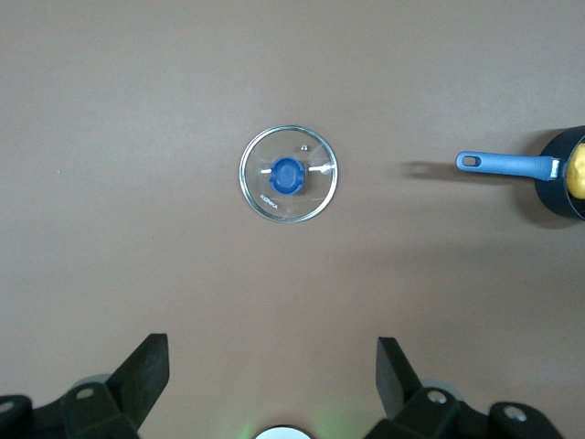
Operator: Across, is the lid at 288,175 bigger than 41 cm? Yes or no?
Robot: No
Operator: Work out how far the handle at 506,165 is from the camera's viewpoint. Use cm.
Robot: It's roughly 52.6 cm from the lens.
Operator: How far from the handle at 506,165 is the lid at 288,175, in cm?
Robot: approx 33.2 cm
